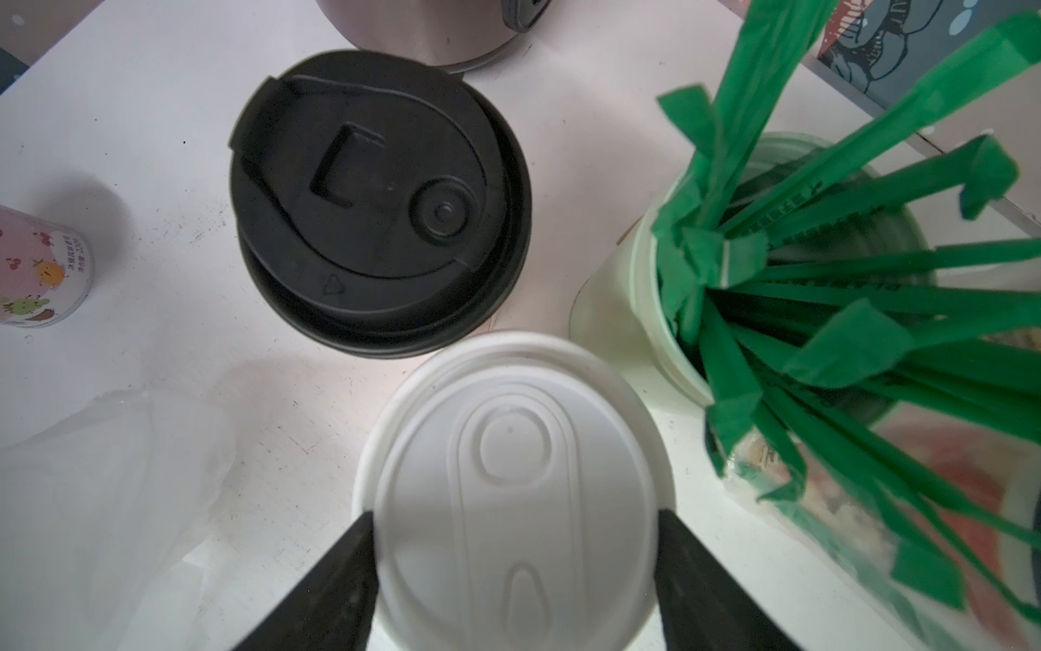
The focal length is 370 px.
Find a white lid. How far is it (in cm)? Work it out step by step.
Location: (515, 500)
Edges: (371, 502), (657, 502)
Size in the image = 657 − 371 = 286 px
Real size ≈ 6.9 cm
Distance = focal length × real size / size in the image = 370 × 6.9 / 286 = 8.9 cm
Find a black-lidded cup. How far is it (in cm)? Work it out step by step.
Location: (381, 184)
Edges: (232, 204), (531, 204)
Size in the image = 531 − 232 = 299 px
Real size ≈ 8.0 cm
Distance = focal length × real size / size in the image = 370 × 8.0 / 299 = 9.9 cm
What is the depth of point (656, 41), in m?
0.320
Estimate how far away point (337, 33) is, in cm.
30.7
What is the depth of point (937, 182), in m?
0.122
